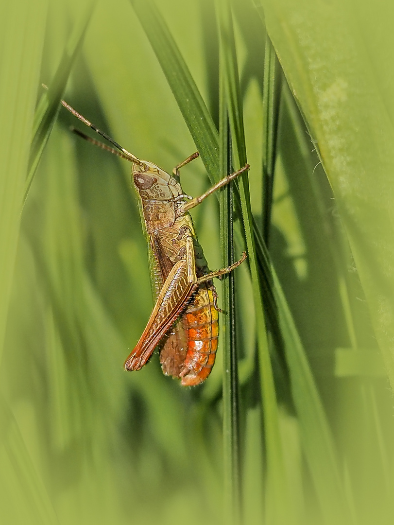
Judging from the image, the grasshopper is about 1.0 inches long.
